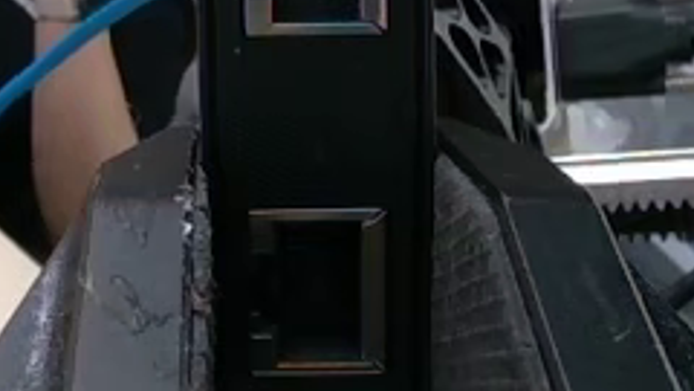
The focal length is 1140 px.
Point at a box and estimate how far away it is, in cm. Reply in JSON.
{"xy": [313, 97], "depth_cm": 9.3}
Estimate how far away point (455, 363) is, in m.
0.084
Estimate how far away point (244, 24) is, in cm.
9.4
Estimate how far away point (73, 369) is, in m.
0.067
